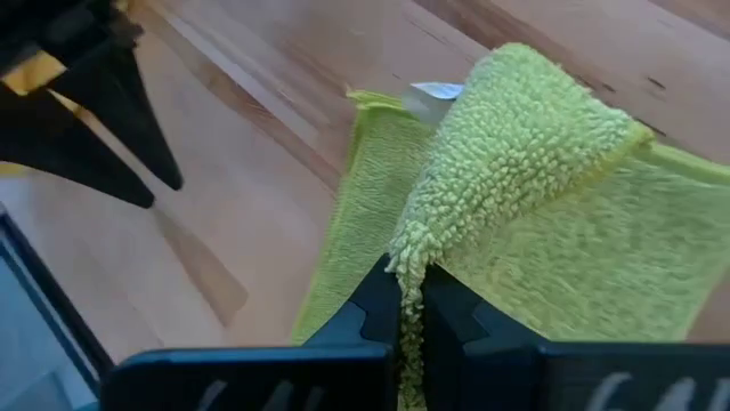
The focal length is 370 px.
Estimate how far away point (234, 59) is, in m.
0.217
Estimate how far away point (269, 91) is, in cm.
20.8
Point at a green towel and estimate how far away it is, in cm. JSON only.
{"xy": [568, 215], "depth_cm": 14.5}
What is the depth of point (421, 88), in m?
0.170
